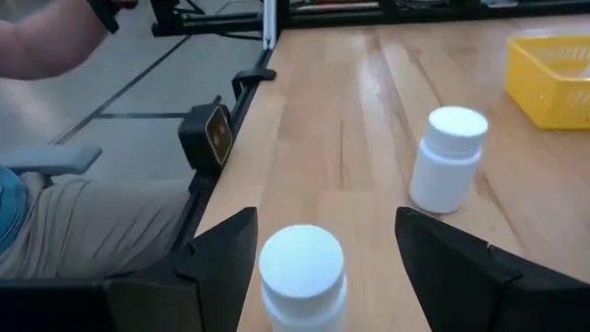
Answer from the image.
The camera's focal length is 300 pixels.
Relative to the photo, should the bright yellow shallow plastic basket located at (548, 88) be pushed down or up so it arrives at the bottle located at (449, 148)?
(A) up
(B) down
B
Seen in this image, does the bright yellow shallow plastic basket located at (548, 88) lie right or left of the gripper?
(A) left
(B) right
B
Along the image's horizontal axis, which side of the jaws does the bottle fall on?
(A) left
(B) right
B
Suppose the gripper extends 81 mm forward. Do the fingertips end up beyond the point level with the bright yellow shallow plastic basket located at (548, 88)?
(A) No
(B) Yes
A
